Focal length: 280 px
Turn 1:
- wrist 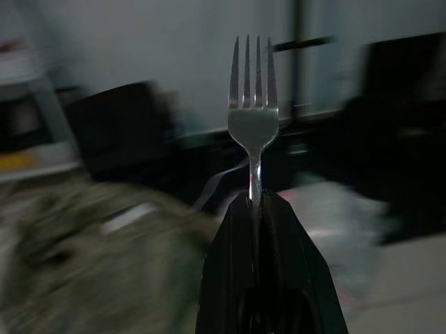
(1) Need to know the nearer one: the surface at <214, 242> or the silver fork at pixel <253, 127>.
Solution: the surface at <214, 242>
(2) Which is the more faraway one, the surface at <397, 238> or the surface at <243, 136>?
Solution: the surface at <397, 238>
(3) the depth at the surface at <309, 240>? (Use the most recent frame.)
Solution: approximately 79 millimeters
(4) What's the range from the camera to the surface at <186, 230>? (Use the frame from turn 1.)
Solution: approximately 615 millimeters
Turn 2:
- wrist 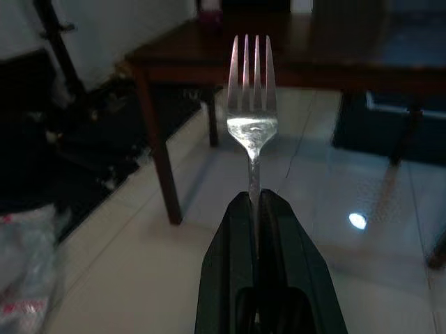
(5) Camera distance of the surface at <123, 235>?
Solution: approximately 1070 millimeters
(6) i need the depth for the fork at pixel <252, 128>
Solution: approximately 120 millimeters
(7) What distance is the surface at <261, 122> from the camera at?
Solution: approximately 121 millimeters
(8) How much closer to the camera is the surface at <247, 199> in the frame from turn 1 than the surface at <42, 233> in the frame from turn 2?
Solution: 913 millimeters
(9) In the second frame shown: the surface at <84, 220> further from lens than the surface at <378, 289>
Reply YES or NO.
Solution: YES
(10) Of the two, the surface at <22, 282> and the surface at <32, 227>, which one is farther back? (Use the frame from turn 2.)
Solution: the surface at <32, 227>
